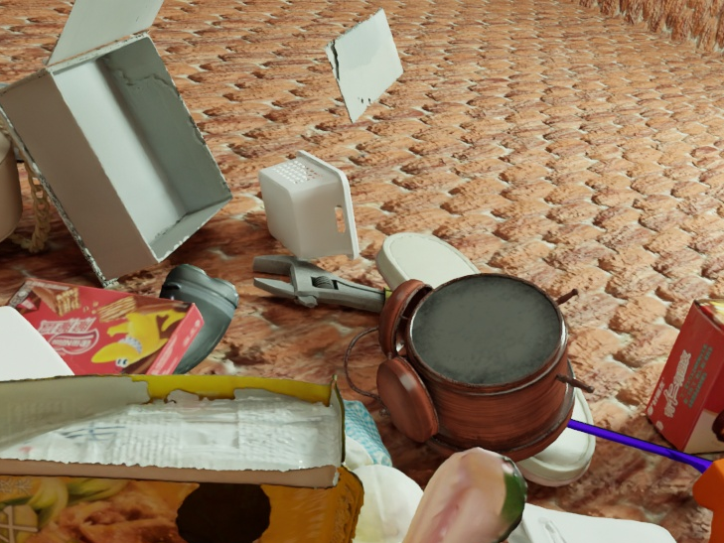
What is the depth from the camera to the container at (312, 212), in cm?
83.1
